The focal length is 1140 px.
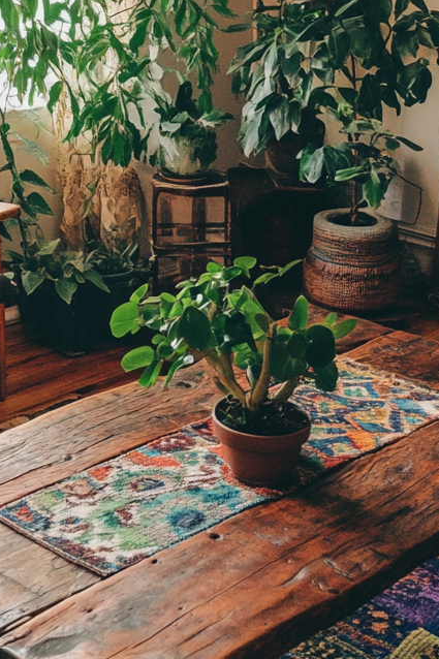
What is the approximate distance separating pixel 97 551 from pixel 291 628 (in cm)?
36

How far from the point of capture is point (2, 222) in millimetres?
3908

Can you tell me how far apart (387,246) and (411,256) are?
0.57 meters

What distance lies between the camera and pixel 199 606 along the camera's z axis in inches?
67.4

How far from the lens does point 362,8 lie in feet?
12.5

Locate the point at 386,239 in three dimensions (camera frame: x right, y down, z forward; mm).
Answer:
(590, -318, 4015)

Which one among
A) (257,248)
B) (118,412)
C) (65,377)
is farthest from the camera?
(257,248)

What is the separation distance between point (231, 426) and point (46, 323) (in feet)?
6.68

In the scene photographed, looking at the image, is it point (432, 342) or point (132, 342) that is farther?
point (132, 342)

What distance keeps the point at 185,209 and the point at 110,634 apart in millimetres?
2487

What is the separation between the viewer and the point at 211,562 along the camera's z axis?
1.82m

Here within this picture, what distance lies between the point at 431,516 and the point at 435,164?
2.72 m

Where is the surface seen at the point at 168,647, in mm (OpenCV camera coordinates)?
(-72, 453, 1623)

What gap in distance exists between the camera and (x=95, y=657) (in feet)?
5.25

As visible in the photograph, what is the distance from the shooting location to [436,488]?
206 cm

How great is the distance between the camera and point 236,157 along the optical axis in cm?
487

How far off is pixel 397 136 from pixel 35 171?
1.39 m

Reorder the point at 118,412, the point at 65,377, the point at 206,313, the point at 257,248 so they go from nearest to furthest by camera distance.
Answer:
1. the point at 206,313
2. the point at 118,412
3. the point at 65,377
4. the point at 257,248

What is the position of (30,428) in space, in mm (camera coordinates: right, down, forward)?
(-377, 197, 2289)

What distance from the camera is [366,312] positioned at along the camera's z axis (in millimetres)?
4071

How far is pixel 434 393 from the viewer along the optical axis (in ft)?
8.03

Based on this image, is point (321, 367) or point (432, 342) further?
point (432, 342)

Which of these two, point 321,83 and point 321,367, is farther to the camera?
point 321,83
